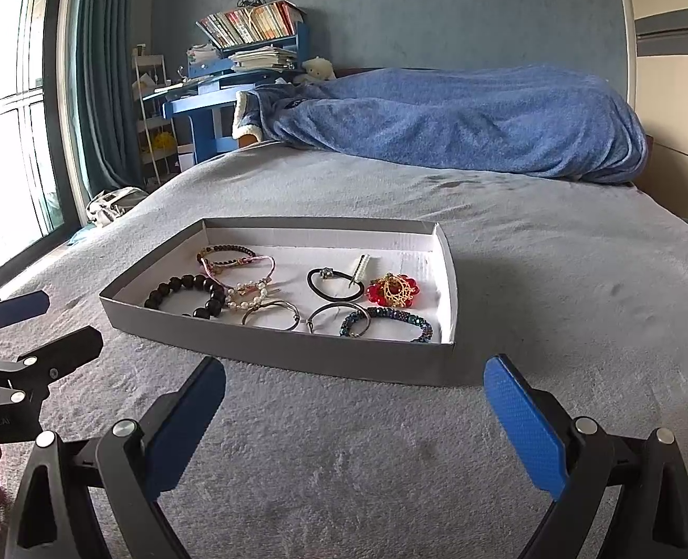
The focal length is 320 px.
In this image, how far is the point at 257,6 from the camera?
1.25 meters

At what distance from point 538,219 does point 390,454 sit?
17.92 inches

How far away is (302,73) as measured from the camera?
1.46 metres

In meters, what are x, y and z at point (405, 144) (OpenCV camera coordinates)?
(0.180, -0.400, 0.886)

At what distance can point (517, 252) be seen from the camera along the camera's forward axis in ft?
1.15

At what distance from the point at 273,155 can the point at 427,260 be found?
723mm

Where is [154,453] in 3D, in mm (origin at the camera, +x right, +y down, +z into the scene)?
(-47, 43, 61)

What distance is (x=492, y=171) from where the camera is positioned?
81.3 cm

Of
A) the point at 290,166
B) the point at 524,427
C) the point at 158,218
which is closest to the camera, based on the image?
the point at 524,427

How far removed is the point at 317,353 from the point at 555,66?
52.59 inches

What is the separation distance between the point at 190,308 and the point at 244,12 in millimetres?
1840

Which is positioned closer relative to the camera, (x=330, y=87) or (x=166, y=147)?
(x=330, y=87)

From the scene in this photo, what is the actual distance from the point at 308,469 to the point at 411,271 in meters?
0.21

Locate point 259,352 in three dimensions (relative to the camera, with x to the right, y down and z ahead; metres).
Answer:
(-0.055, 0.048, 0.203)

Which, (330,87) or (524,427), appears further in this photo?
(330,87)

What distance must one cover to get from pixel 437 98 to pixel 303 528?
1156 millimetres

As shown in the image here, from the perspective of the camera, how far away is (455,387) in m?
0.19

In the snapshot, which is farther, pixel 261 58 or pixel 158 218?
pixel 261 58

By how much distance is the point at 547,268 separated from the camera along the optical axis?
312 millimetres

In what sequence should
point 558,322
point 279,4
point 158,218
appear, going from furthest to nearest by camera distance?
1. point 279,4
2. point 158,218
3. point 558,322

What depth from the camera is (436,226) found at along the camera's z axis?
323 mm

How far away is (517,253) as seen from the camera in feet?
1.14

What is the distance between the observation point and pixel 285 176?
2.288ft
